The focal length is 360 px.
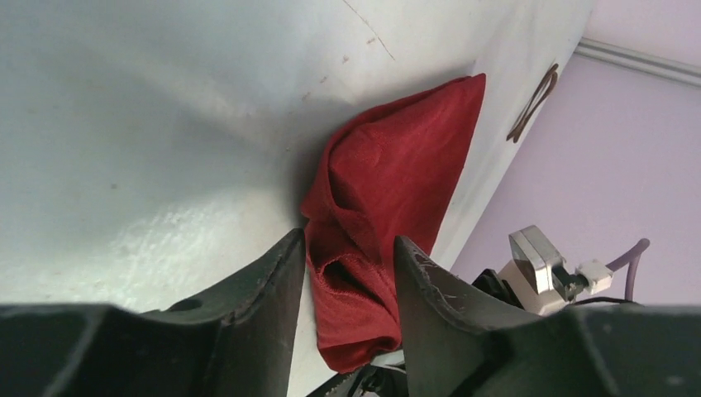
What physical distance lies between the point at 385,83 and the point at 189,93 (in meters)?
0.119

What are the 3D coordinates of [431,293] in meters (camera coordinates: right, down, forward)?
(0.019, 0.023, 0.086)

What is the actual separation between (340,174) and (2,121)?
0.412 feet

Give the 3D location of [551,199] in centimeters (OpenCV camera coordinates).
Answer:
(45.5, -0.1, 80.5)

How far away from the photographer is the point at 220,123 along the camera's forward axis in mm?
122

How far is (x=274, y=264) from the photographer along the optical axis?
107mm

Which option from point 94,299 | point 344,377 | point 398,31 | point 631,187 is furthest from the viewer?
point 631,187

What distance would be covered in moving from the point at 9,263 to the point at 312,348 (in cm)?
26.1

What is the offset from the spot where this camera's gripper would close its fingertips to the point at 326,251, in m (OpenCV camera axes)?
(-0.012, 0.011, 0.046)

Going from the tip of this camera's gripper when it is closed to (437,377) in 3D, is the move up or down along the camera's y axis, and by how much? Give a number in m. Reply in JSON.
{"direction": "down", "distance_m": 0.022}

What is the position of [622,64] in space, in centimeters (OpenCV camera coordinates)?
(58.0, -29.1, 75.7)

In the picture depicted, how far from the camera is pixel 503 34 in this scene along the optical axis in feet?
1.071

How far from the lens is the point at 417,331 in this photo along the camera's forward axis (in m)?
0.101

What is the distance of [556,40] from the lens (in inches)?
21.42

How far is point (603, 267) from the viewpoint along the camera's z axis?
268mm

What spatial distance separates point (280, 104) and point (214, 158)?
0.034 metres

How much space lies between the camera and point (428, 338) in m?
0.087

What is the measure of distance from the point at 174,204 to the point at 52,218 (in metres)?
0.035

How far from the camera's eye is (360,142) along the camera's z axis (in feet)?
0.588

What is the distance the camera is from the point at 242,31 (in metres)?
0.112

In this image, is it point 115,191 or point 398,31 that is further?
point 398,31

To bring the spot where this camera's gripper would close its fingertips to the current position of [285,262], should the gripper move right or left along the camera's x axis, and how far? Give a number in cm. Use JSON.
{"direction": "left", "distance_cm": 1.9}

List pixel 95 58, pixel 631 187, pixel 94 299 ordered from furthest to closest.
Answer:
pixel 631 187, pixel 94 299, pixel 95 58

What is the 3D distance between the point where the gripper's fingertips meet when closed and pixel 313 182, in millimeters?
47

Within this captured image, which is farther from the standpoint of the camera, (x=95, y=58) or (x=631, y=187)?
(x=631, y=187)
